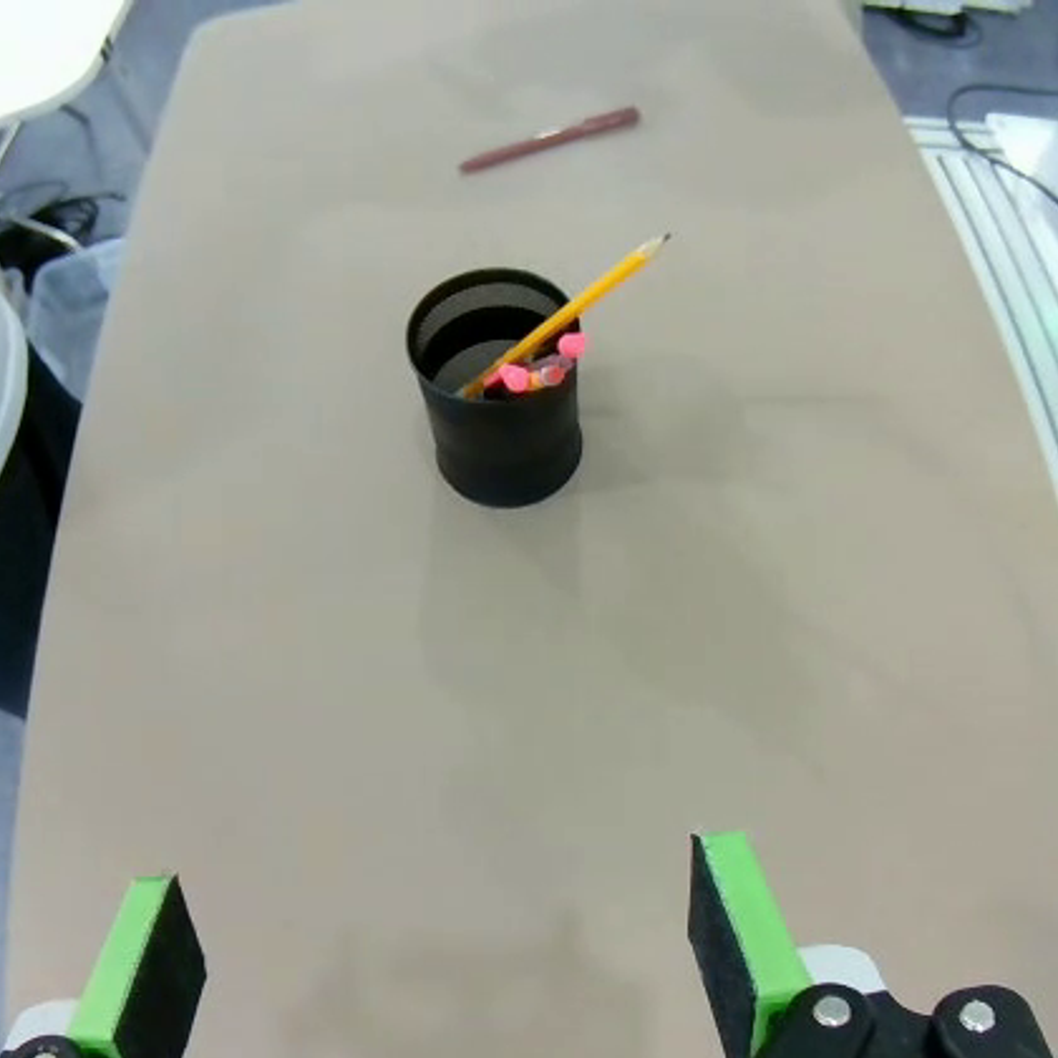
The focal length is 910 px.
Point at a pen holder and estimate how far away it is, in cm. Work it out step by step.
Pixel: (505, 447)
Edge pixels: (477, 270), (518, 504)
Size in the image = √((518 − 477)² + (504 − 270)²) = 238 px
True size ≈ 12.5 cm
Depth = focal length × true size ÷ size in the image = 910 × 12.5 ÷ 238 = 47.8 cm
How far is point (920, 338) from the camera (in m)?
0.491
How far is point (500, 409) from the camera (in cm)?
40.8
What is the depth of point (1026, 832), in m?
0.384
